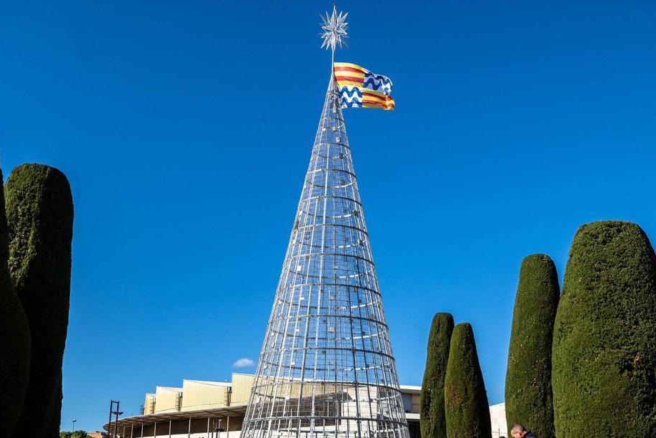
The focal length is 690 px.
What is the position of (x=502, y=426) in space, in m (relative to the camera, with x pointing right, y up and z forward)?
(15.73, -18.77, 61.58)

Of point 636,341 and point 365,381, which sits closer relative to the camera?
point 636,341

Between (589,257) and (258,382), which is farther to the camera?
(258,382)

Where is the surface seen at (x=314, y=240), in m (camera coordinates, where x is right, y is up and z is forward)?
(-0.63, -1.03, 33.48)

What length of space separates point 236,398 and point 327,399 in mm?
42433

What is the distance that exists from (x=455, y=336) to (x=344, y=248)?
30.0ft

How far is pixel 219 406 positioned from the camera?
232 ft

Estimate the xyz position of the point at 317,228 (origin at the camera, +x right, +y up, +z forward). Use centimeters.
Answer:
(-50, -48, 3365)

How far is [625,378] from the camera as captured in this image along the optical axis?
1307 centimetres

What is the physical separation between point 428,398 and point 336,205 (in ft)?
34.5

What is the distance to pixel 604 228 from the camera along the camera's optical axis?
14879 mm

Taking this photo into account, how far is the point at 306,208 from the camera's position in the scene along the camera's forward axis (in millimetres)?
34360

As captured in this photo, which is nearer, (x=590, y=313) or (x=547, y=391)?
(x=590, y=313)

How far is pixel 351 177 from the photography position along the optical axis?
3524 centimetres

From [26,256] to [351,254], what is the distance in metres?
20.4

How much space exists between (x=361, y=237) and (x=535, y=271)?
43.7 ft

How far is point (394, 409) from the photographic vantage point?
105 ft

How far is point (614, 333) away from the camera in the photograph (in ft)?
44.5

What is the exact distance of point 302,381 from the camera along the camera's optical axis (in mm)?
30026

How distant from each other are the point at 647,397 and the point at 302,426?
2171 centimetres

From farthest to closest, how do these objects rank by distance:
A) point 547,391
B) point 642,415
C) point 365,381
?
1. point 365,381
2. point 547,391
3. point 642,415

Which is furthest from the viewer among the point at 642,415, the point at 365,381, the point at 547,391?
the point at 365,381

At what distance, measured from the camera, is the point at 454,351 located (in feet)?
82.7
